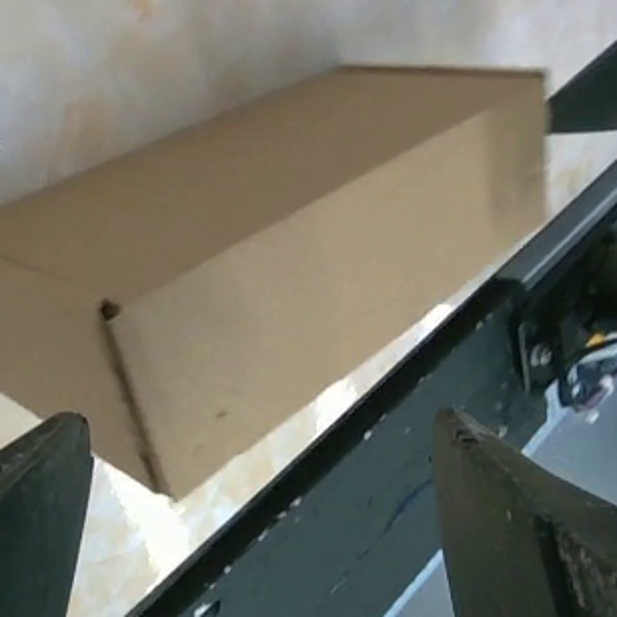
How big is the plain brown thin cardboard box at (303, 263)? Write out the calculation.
Actual size ≈ 18.7 cm
Endpoints: (0, 388), (541, 166)
Size in pixels = sqrt((541 - 0)^2 + (388 - 166)^2) = 585 px
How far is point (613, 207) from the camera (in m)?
0.52
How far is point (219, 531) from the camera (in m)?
0.34
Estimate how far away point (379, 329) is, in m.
0.22
